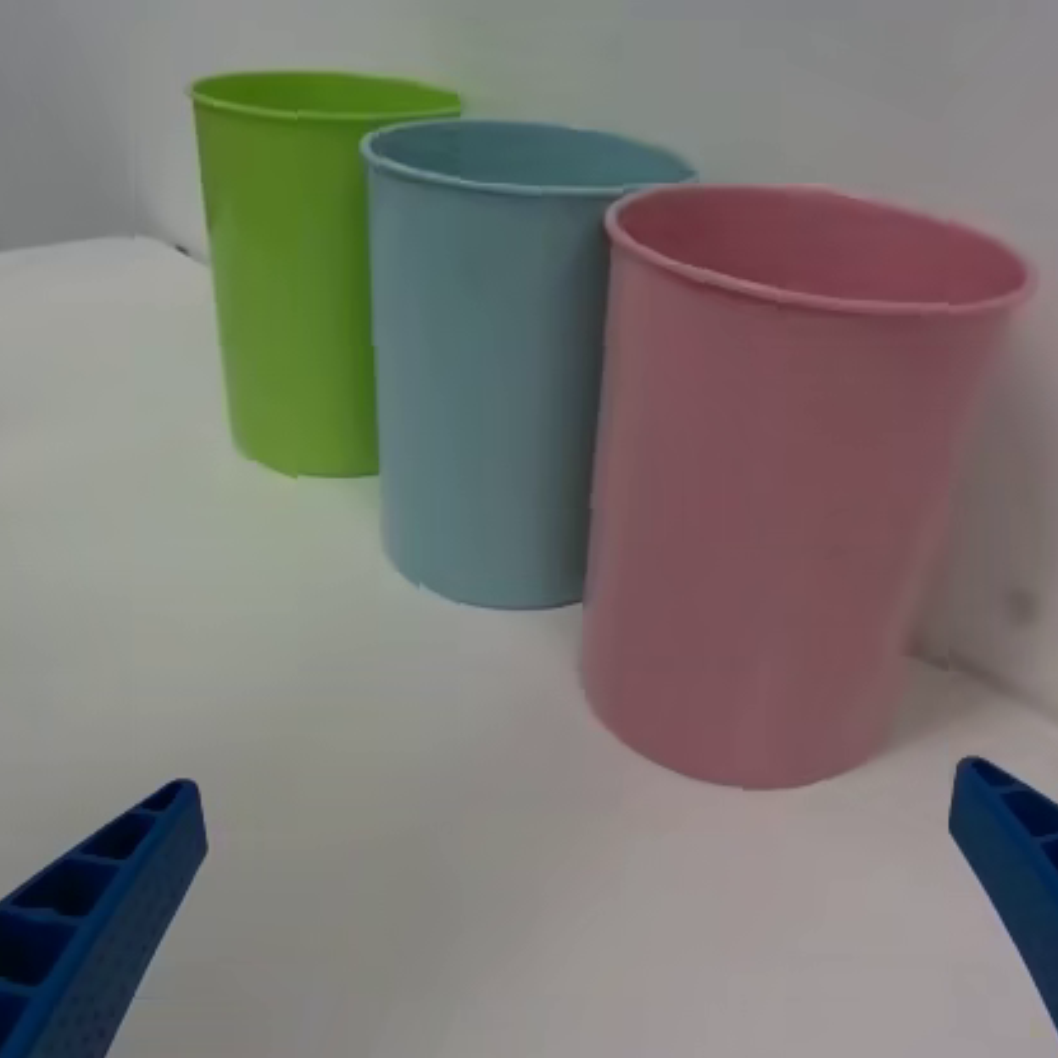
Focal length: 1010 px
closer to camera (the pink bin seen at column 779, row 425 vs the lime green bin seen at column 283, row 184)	pink bin
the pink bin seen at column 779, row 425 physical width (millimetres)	140
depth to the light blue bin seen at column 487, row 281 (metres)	0.44
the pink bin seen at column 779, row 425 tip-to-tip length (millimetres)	265
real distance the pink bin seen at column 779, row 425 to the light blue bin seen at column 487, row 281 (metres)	0.16
